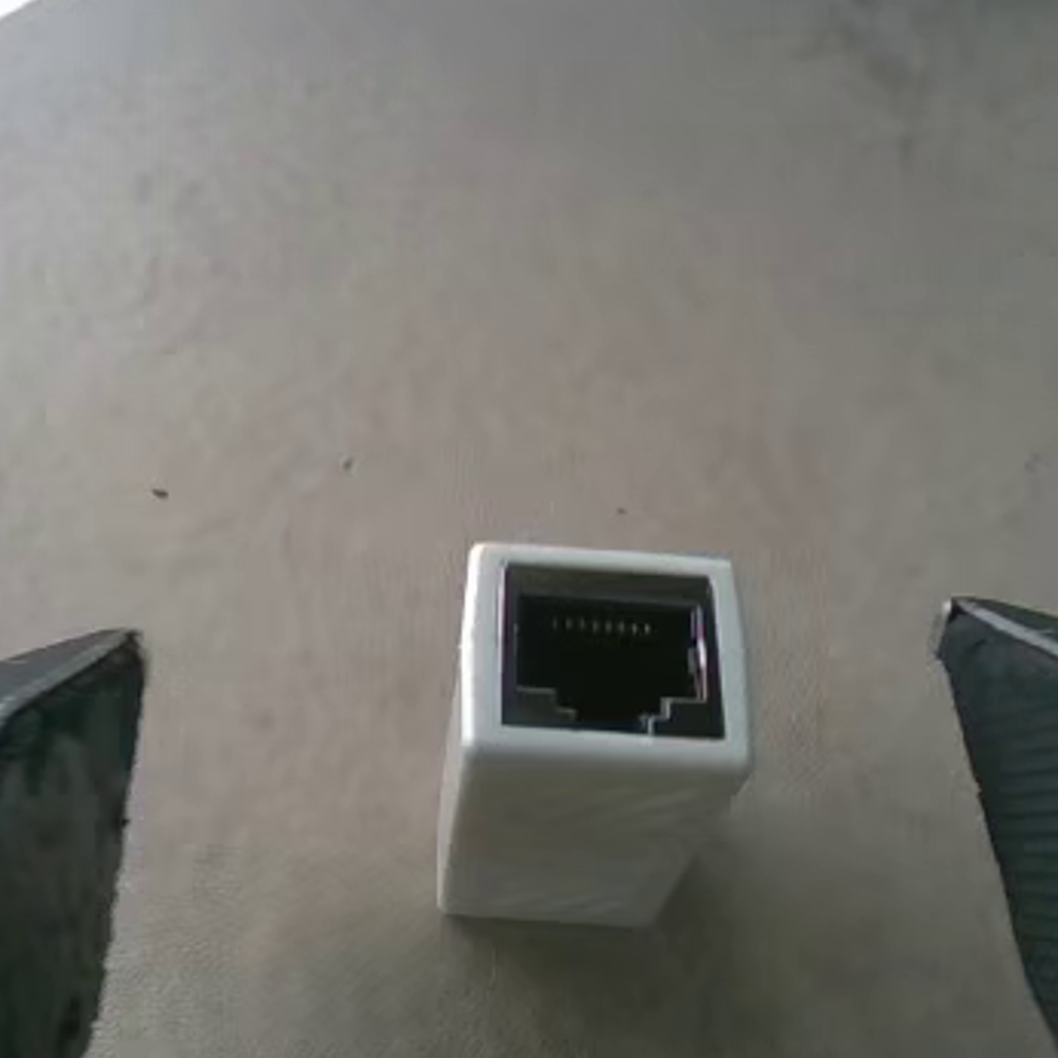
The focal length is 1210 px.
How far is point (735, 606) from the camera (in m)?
0.09
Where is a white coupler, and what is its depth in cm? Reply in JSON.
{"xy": [594, 735], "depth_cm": 8.3}
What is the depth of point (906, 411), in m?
0.14
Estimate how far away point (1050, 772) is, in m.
0.08
